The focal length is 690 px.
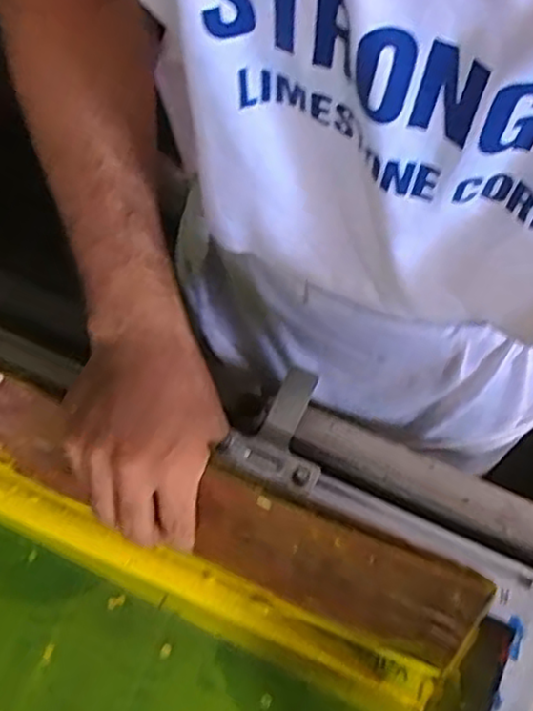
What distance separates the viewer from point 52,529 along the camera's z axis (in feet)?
1.696

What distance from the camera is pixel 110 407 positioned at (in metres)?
0.420

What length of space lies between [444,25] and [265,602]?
1.298 feet

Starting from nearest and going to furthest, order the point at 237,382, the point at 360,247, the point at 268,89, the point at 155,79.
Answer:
the point at 268,89 < the point at 360,247 < the point at 155,79 < the point at 237,382

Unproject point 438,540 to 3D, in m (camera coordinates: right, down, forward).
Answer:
(0.125, 0.134, 0.495)

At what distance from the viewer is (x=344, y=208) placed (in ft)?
1.105

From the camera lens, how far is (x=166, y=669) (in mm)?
484

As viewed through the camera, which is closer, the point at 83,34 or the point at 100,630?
the point at 83,34

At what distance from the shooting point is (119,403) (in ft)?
1.382

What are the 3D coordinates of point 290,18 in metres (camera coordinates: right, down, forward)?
(0.009, -0.123, 0.252)

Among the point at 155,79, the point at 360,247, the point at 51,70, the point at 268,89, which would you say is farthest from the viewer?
the point at 155,79

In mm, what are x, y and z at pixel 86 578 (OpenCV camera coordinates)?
(-130, 163, 510)

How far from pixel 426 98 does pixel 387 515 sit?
1.086 feet

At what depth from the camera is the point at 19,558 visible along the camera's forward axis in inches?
20.33

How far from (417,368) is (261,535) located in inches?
6.61

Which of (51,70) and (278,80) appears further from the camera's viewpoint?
(51,70)

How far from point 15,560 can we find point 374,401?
0.300m

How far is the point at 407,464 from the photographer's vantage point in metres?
0.541

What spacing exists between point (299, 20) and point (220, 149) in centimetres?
8.6

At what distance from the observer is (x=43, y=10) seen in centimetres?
39.4

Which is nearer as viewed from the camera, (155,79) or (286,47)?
(286,47)

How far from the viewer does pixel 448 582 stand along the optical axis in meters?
0.400

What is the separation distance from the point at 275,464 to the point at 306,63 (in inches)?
12.33
